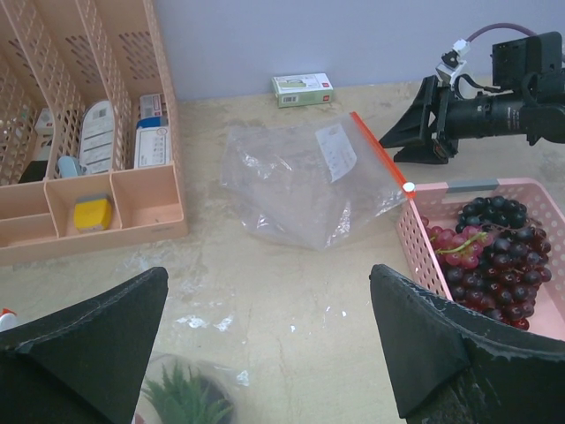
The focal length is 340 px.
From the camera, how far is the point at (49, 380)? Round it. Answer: 7 cm
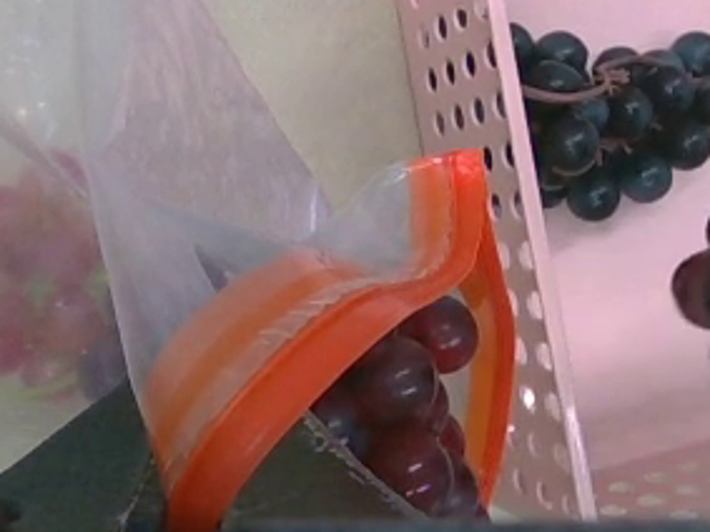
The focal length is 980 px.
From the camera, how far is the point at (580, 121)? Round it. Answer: 30 cm
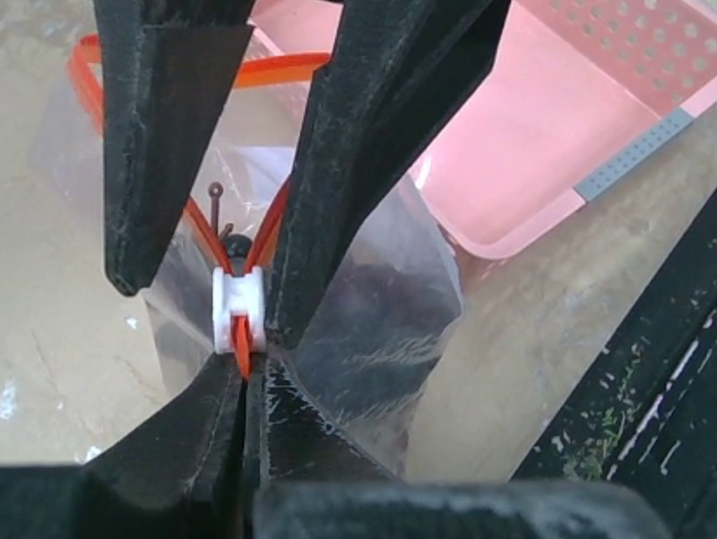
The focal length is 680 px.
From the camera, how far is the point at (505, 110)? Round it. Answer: 47 cm
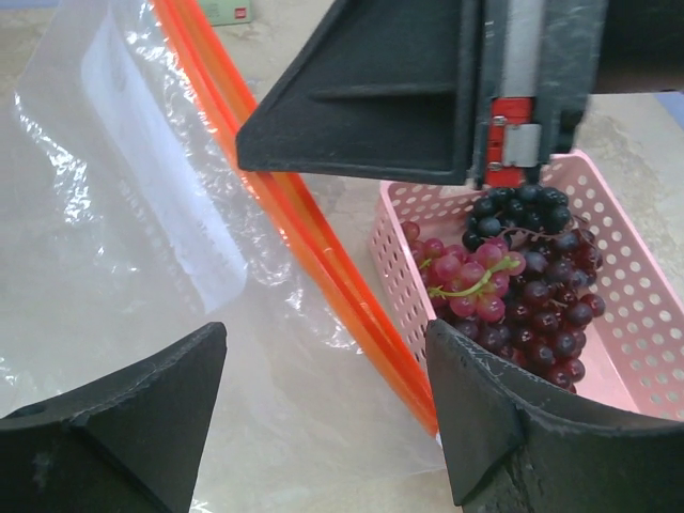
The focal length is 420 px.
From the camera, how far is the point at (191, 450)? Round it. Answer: 11 cm
